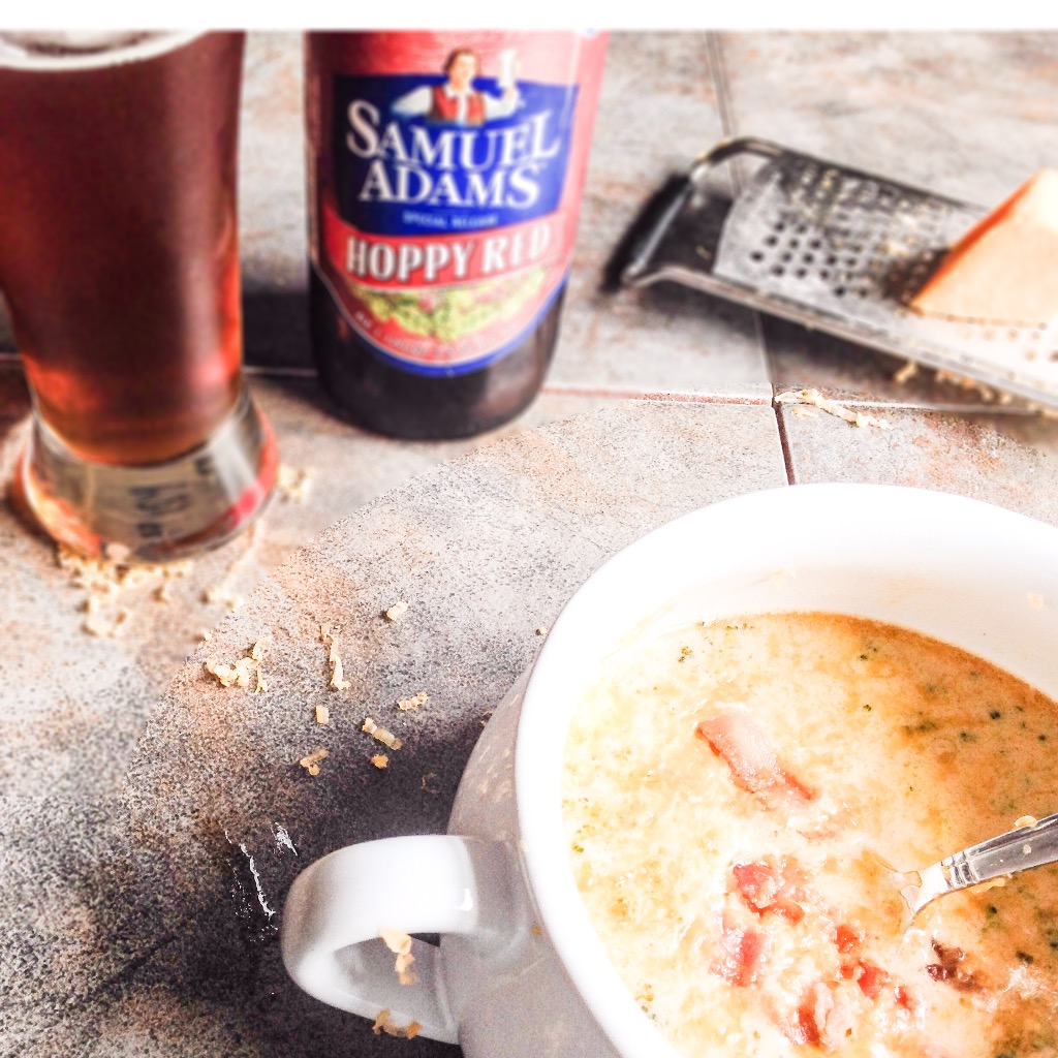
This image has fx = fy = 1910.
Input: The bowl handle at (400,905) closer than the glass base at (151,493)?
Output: yes
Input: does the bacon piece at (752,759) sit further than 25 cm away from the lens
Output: yes
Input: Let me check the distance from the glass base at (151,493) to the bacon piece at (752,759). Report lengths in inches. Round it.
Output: about 9 in
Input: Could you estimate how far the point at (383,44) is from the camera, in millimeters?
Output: about 434 mm
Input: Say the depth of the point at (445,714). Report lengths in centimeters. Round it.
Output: about 35 cm
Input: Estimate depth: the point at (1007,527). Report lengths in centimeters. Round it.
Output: about 33 cm
